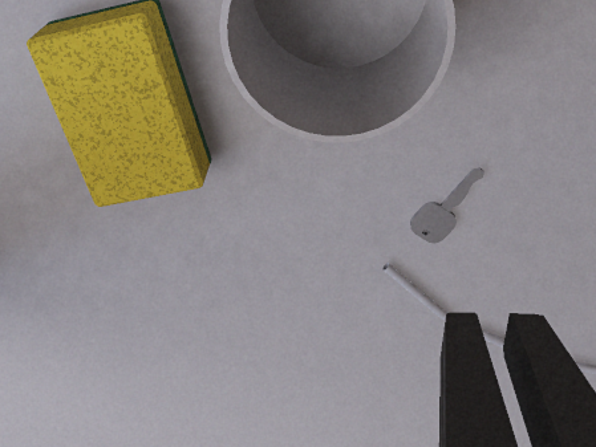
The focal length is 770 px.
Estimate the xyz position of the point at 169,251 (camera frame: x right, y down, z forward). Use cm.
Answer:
(-7.7, 1.7, 46.2)

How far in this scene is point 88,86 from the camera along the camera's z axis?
376 millimetres

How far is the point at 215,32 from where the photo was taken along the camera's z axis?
391mm

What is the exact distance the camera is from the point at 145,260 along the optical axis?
1.531 ft

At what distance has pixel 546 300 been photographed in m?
0.464

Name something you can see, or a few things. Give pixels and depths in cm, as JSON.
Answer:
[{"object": "sponge", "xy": [122, 101], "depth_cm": 37.9}, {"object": "key", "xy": [442, 212], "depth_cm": 43.4}, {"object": "mug", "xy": [337, 20], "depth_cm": 38.0}]

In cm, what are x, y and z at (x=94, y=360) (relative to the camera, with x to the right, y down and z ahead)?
(-13.4, 9.0, 51.1)

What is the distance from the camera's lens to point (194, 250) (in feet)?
1.511

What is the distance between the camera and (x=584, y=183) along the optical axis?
423 millimetres

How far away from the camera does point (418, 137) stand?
414 millimetres

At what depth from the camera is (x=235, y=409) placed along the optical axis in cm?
52.6
